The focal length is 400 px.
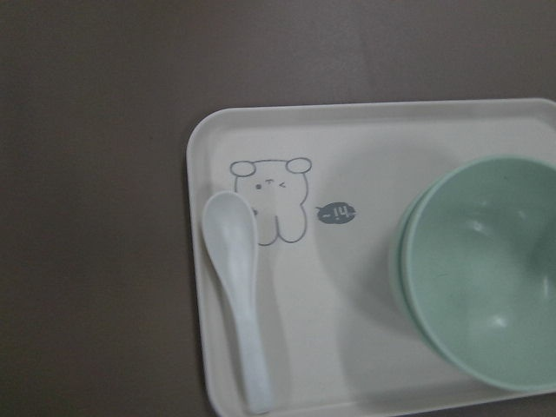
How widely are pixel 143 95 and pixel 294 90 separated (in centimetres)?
11.2

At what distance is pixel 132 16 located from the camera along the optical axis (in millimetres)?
302

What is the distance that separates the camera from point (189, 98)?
298mm

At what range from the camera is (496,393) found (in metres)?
0.287

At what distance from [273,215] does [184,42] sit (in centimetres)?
14.7

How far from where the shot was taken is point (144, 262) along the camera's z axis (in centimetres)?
27.6

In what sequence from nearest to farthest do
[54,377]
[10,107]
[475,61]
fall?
[54,377]
[10,107]
[475,61]

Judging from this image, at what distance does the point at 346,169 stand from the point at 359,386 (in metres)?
0.153

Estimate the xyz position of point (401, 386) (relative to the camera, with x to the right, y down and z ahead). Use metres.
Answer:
(0.086, 0.122, 0.281)

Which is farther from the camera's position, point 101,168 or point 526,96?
point 526,96

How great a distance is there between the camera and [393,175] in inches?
12.04

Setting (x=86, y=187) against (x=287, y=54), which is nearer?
(x=86, y=187)

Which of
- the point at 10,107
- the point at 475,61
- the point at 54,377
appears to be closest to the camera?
the point at 54,377

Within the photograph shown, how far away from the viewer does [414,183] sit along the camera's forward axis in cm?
30.7

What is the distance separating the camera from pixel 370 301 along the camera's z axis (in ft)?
0.949

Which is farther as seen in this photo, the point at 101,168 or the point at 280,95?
the point at 280,95

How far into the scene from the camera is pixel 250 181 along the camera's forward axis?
292mm

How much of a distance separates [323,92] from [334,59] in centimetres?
2.9

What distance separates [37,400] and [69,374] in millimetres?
24

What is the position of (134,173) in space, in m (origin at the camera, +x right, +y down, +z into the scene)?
(-0.102, -0.026, 0.285)

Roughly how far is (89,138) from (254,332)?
176 mm

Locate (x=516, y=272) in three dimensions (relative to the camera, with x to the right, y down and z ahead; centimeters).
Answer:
(16.9, 4.4, 28.6)

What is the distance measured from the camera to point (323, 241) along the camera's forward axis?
0.292 m
